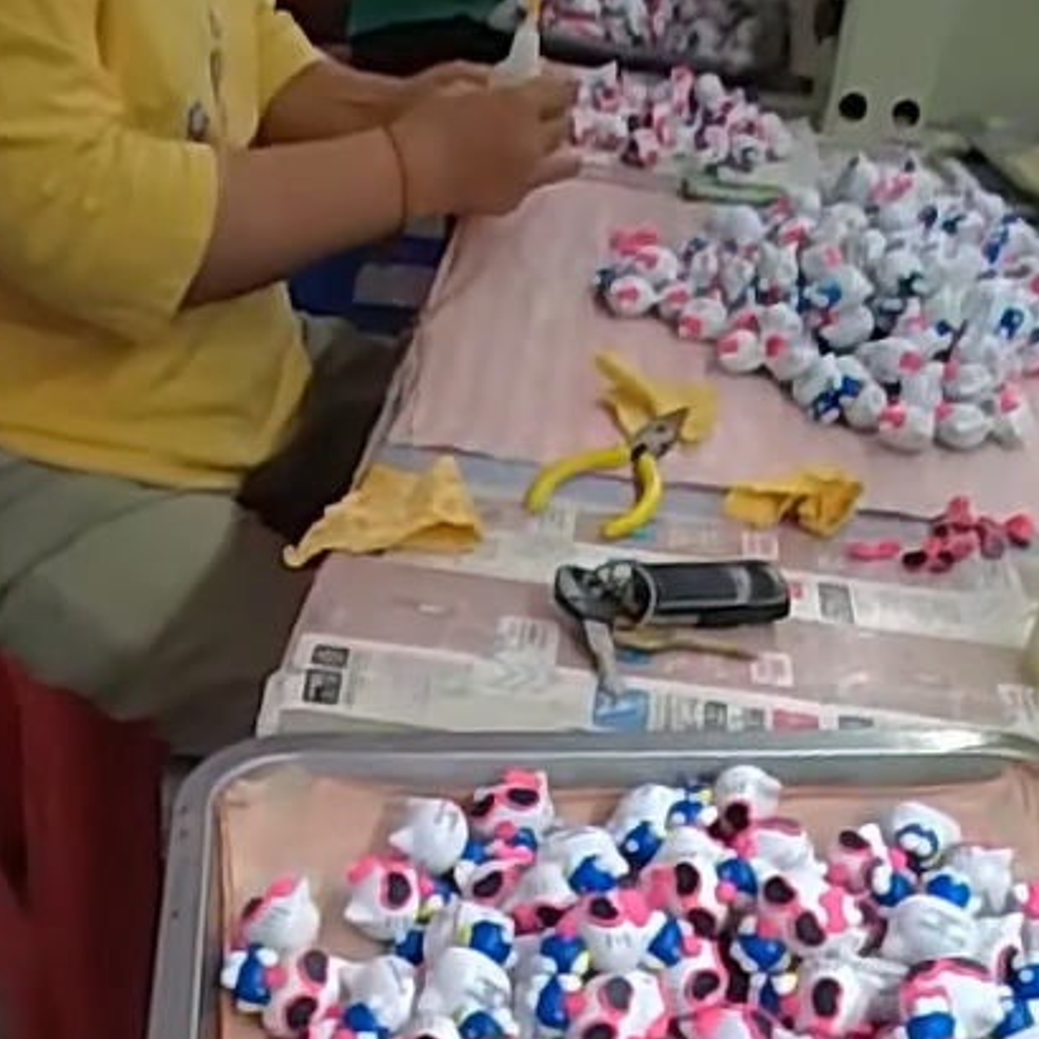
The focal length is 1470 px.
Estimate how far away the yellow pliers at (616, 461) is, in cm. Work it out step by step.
Edges: (523, 506), (685, 431)
Physical size parallel to the image plane ~ 8.0 cm
Size in the image = sqrt((685 - 523)**2 + (506 - 431)**2) = 179 px
Distance = focal length * physical size / size in the image = 1470 * 8.0 / 179 = 65.7 cm
